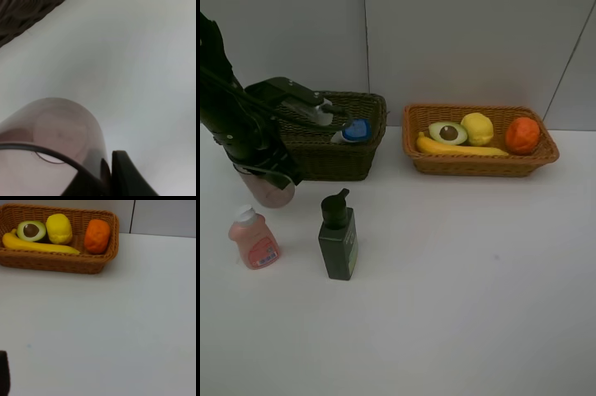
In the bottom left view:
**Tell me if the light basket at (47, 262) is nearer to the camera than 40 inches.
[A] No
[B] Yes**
B

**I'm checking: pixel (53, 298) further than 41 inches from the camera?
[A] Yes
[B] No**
B

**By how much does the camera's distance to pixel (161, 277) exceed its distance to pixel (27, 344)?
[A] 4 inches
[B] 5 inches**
B

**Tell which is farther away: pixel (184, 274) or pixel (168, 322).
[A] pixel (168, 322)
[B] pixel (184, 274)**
B

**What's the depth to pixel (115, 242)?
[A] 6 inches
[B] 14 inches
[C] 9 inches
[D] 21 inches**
D

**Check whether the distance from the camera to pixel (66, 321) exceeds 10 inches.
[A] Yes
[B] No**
A

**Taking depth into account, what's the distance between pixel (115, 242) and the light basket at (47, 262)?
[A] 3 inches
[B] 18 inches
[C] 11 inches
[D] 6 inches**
D

